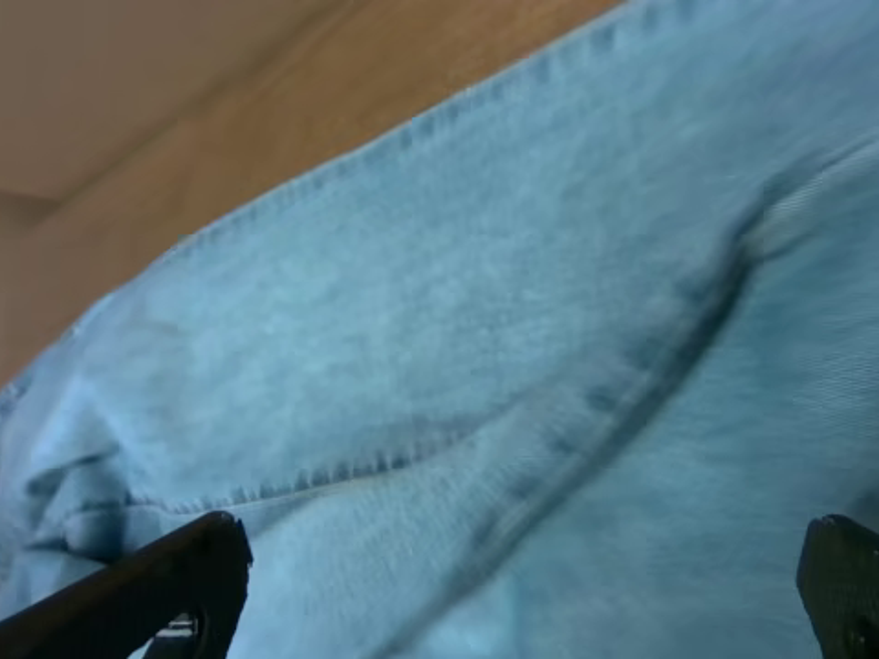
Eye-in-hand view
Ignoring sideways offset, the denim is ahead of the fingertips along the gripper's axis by 86 millimetres.
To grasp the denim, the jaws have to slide right.
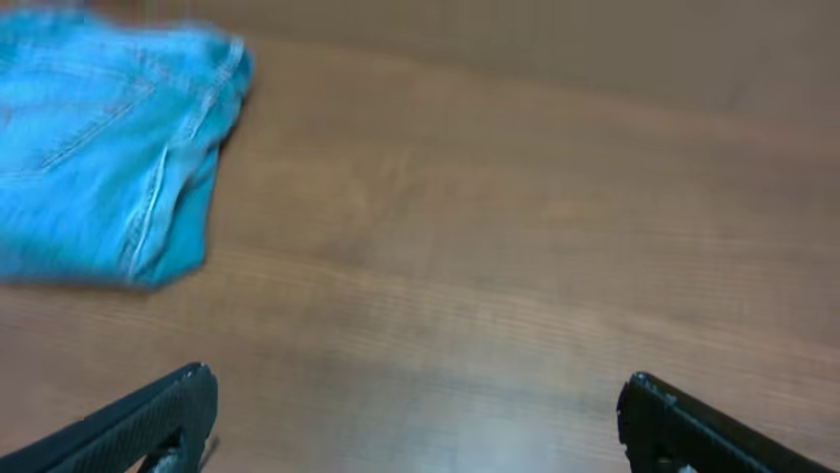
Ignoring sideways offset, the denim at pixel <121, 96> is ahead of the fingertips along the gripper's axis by 274 millimetres.
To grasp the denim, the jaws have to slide left.
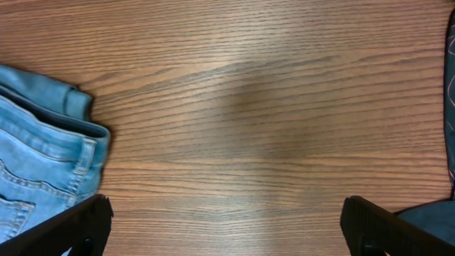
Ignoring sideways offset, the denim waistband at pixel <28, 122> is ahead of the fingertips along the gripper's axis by 204 millimetres.
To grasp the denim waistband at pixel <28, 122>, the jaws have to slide left.
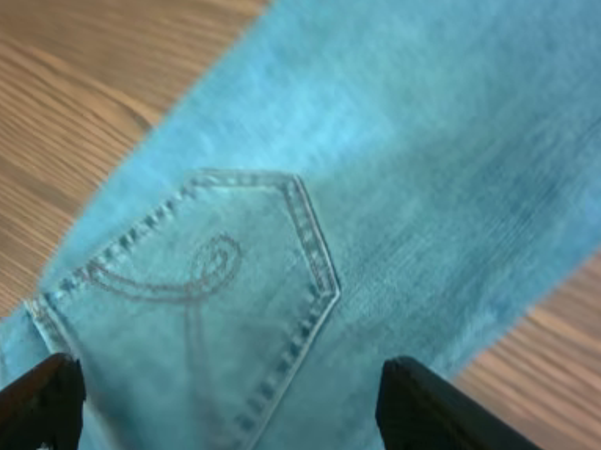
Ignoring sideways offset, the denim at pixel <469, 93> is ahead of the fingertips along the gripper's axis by 177 millimetres.
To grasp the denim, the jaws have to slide right.
